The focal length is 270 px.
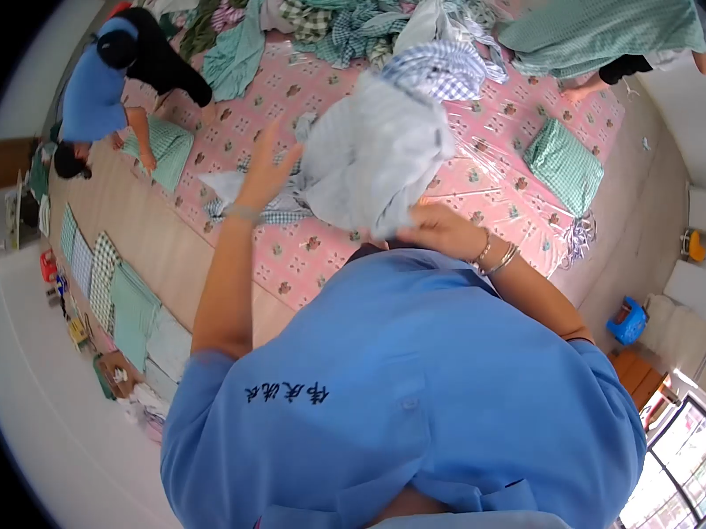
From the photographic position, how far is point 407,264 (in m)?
0.399

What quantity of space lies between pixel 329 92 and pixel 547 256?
4.838 ft

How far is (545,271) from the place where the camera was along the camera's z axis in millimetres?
1251

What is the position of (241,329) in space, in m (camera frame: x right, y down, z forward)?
(-0.153, 0.087, 0.338)

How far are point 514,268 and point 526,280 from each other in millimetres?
24

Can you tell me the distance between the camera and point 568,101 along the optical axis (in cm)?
101.1

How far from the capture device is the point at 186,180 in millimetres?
1355

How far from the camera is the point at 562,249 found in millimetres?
1215

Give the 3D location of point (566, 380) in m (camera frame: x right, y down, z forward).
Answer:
(0.162, 0.091, 0.146)

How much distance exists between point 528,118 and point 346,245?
123.0cm

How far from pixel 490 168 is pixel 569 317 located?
3.693 feet

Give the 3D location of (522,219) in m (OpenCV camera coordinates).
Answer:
(0.876, -0.240, 1.198)

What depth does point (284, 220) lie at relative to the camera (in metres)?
1.342

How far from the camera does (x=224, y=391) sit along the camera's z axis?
0.632ft

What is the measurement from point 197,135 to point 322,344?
1.632 m

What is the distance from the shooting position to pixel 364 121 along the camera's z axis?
393mm

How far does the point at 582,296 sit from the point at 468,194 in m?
1.376

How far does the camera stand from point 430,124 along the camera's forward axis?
1.197 feet
